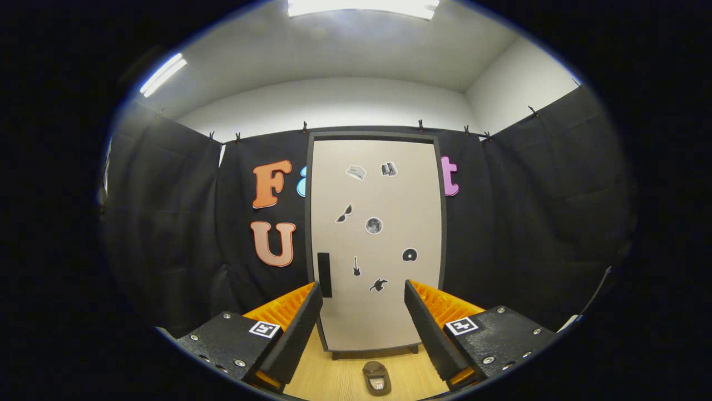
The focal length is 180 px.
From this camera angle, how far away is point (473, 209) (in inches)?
39.74

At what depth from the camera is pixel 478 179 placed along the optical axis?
1.029m

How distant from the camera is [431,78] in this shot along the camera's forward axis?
1.362 metres

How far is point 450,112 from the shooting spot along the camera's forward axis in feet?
4.554

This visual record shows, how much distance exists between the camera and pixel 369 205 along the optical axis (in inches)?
17.17

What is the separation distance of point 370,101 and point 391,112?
0.227 metres

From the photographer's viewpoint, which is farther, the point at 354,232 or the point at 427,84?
the point at 427,84

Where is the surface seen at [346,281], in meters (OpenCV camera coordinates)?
(-0.036, 0.209, 0.417)

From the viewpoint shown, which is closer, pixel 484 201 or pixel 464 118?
pixel 484 201

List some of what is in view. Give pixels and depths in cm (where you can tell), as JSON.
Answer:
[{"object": "black cloth wall", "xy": [528, 223]}, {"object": "wooden floor", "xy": [329, 381]}, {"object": "dark vertical handle", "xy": [323, 274], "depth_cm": 40.0}, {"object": "shoe cabinet", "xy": [375, 245], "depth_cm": 42.8}]

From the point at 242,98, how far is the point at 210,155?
0.986 m

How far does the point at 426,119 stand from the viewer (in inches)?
53.72

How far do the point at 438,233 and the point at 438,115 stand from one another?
1.514 metres

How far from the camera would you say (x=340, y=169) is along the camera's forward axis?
443 mm

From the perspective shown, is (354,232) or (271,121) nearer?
(354,232)

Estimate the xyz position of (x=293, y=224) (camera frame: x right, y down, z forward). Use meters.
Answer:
(-0.351, 0.101, 0.910)

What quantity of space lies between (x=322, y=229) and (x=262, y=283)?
806 mm

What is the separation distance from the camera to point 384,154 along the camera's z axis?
0.450 metres
